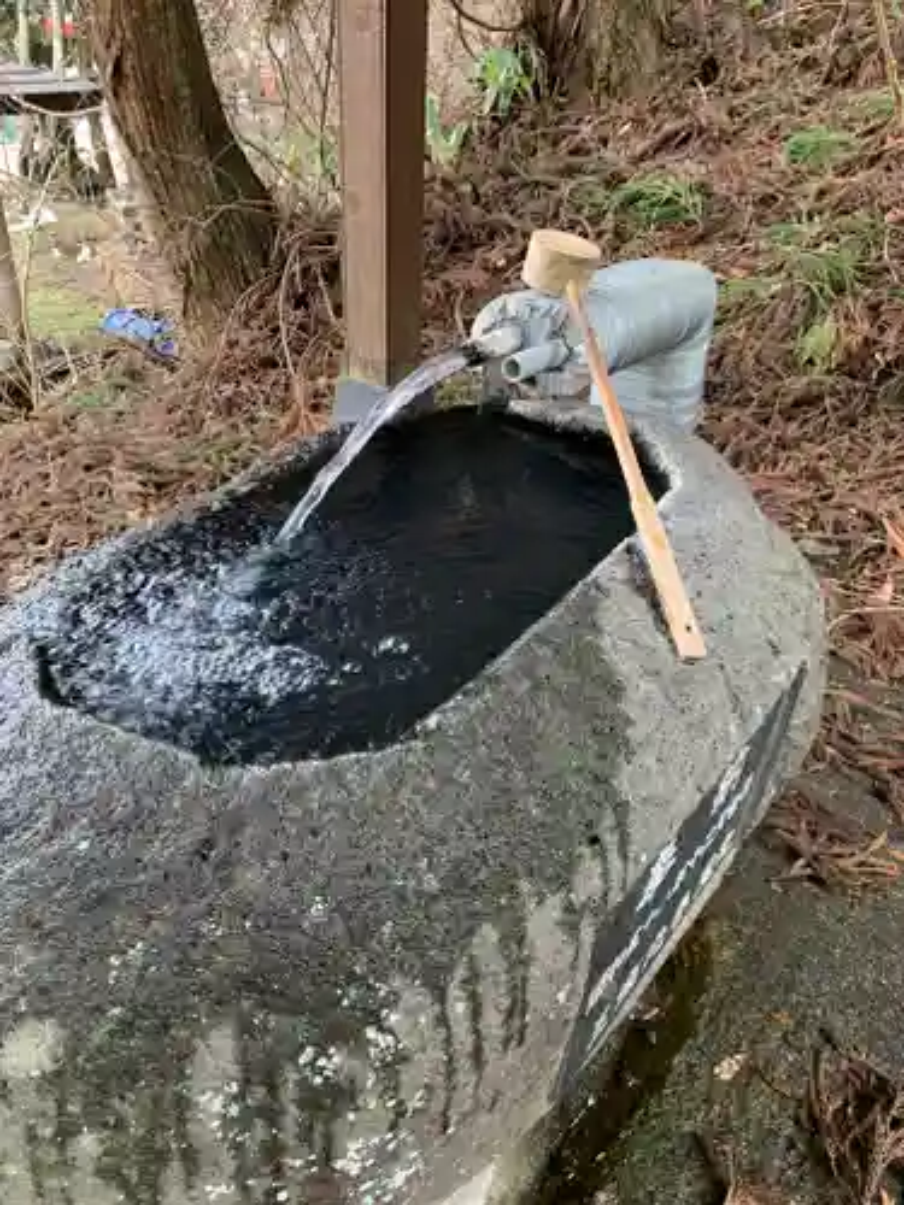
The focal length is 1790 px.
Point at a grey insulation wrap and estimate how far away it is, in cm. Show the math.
Pixel: (627, 336)
Edge pixels: (473, 336), (712, 333)
Apparent size = √((712 - 473)² + (336 - 333)²) = 239 px
True size ≈ 28.4 cm
Distance from the camera = focal length × true size / apparent size = 1790 × 28.4 / 239 = 212.7 cm
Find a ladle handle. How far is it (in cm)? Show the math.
Pixel: (642, 497)
Edge pixels: (570, 280), (695, 656)
Apparent size = √((695 - 570)² + (656 - 280)²) = 396 px
True size ≈ 34.8 cm
Distance from the camera = focal length × true size / apparent size = 1790 × 34.8 / 396 = 157.3 cm
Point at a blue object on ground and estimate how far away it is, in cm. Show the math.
Pixel: (141, 331)
Edge pixels: (104, 314), (177, 350)
Apparent size = √((177 - 104)² + (350 - 314)²) = 81 px
True size ≈ 16.8 cm
Distance from the camera = focal length × true size / apparent size = 1790 × 16.8 / 81 = 371.3 cm
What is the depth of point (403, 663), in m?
1.68
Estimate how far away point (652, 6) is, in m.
4.06
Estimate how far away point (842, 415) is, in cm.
304.8
